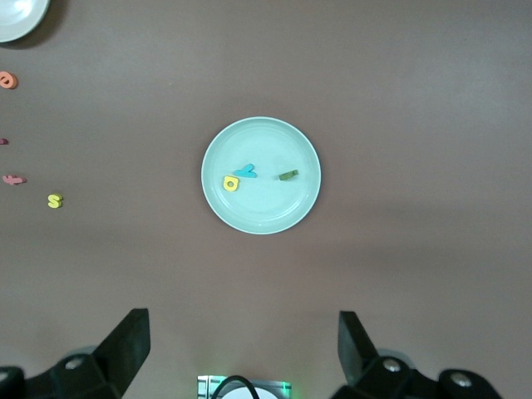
**Check whether the blue plate located at (267,204) sits less than 7.8 in away from the jaw tips. True or false?**
False

